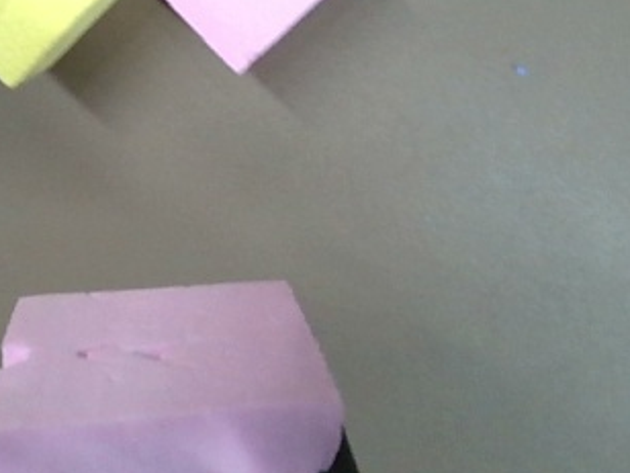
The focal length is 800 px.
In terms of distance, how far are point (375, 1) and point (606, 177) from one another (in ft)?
0.42

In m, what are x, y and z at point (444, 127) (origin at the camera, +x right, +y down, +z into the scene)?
(0.054, -0.046, 0.344)

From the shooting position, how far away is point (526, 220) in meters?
0.36

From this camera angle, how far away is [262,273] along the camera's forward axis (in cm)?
35.6

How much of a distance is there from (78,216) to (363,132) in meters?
0.13

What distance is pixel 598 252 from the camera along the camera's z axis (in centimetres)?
36.9

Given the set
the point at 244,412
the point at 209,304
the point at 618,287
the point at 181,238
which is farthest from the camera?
the point at 618,287

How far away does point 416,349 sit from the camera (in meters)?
0.38

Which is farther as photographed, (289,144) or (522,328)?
(522,328)

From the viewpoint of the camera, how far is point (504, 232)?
362mm

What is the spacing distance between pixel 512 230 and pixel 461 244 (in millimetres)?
23

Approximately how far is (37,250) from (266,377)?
0.771 feet

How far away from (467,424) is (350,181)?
5.19 inches

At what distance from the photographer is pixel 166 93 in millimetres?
327

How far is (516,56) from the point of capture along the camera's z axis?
13.30 inches

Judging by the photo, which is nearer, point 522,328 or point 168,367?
point 168,367

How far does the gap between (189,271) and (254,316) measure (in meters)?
0.20

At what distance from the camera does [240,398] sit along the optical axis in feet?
0.43

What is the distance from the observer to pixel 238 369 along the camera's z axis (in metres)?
0.14

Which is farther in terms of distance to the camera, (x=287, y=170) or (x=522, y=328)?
(x=522, y=328)

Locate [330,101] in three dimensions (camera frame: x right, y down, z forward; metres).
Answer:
(0.006, -0.057, 0.335)

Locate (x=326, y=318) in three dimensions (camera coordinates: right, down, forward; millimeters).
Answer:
(4, 37, 366)

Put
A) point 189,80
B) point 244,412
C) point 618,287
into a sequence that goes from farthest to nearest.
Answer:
point 618,287
point 189,80
point 244,412
